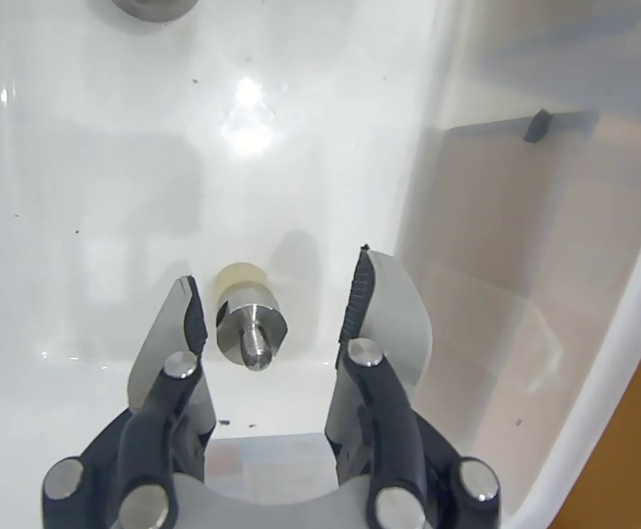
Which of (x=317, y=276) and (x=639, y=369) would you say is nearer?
(x=317, y=276)

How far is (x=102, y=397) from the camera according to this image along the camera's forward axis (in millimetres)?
150

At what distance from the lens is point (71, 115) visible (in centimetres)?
11.6

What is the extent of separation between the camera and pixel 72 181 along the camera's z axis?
122 mm

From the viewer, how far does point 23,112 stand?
0.364 ft

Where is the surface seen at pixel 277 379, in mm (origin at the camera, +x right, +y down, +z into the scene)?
(-24, 62, 175)

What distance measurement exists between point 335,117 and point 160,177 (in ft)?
0.251

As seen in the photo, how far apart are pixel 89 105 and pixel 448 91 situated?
14.4 cm

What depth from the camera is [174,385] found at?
7.8cm

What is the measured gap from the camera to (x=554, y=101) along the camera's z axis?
10.7 cm

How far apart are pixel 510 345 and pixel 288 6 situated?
0.484 feet

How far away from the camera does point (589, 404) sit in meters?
0.096

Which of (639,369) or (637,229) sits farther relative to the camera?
(639,369)

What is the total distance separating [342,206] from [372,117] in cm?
4.0

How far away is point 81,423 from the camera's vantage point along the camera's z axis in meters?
0.151

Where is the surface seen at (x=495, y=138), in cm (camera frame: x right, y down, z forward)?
(6.3, -4.5, 12.7)

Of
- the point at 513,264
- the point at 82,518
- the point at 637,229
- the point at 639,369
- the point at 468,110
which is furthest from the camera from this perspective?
the point at 639,369

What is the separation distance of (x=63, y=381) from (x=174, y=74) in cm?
14.5

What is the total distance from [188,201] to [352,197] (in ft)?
0.238

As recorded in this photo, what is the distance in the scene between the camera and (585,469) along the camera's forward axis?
0.911 ft

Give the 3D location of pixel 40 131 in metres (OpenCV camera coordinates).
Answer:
(-0.104, -0.050, 0.114)

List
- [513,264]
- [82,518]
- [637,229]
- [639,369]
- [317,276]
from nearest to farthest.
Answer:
[82,518] → [637,229] → [513,264] → [317,276] → [639,369]

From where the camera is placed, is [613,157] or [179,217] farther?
[179,217]
